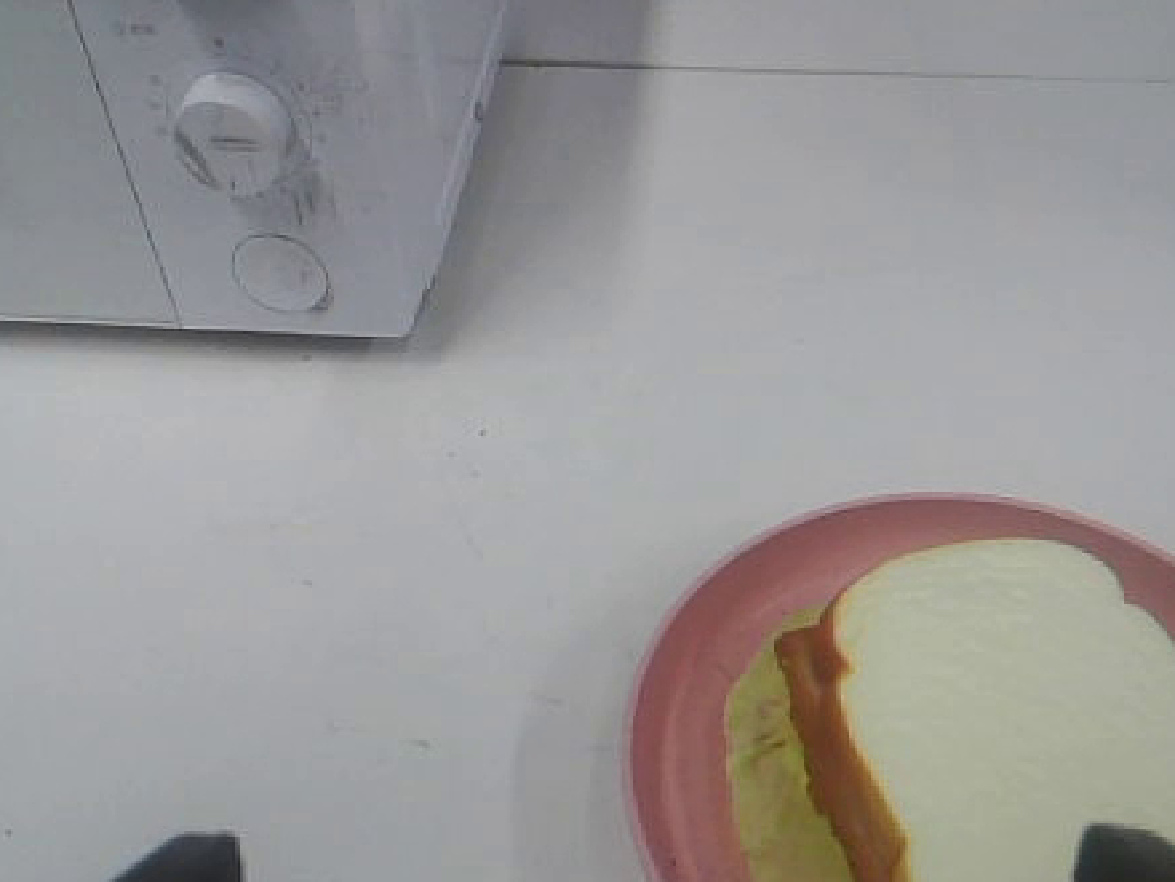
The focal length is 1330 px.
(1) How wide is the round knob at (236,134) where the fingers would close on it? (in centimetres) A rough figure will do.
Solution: 4 cm
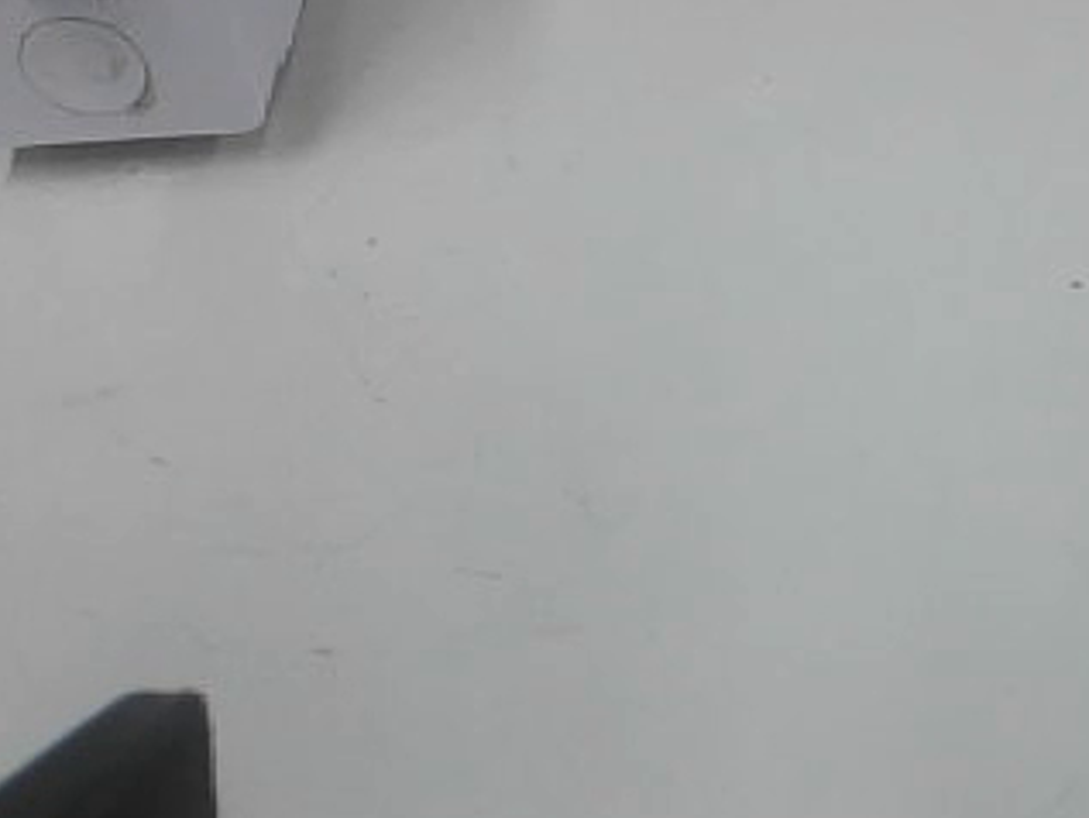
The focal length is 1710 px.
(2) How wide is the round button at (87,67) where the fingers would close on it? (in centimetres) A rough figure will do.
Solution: 4 cm
